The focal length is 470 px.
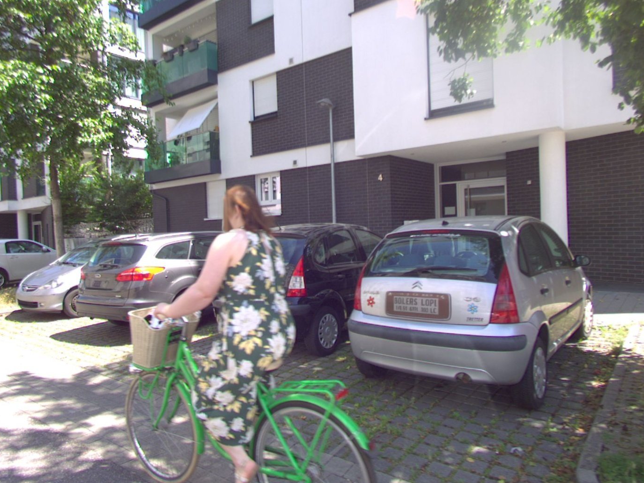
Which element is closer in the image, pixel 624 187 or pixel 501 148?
pixel 624 187

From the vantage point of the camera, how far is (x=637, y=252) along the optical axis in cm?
970

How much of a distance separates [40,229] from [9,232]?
2.06 m

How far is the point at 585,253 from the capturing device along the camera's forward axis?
5304mm

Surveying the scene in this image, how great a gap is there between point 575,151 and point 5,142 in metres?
12.3

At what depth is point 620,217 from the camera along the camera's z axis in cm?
994

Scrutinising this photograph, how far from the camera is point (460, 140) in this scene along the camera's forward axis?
10129mm

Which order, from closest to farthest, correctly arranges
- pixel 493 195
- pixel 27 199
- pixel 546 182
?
pixel 546 182
pixel 493 195
pixel 27 199

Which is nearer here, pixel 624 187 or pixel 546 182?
pixel 624 187

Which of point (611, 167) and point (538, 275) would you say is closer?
point (538, 275)

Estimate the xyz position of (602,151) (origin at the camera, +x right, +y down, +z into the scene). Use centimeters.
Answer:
(578, -181, 1010)

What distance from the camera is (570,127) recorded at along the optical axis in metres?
9.26

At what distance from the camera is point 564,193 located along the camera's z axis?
946cm

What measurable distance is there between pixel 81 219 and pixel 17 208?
17.7ft

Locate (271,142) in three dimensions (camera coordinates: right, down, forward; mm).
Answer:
(-1520, -2864, 13736)

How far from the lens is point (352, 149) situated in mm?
12044

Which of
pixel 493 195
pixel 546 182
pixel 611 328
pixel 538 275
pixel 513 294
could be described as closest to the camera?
pixel 513 294

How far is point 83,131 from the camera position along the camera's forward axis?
10.0m

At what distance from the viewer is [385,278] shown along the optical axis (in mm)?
4095

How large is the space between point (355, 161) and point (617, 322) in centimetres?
714

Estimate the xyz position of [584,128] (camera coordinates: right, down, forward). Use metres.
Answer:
(5.06, -2.14, 9.40)

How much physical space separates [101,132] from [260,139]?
5080 millimetres

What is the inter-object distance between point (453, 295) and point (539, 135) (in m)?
7.56
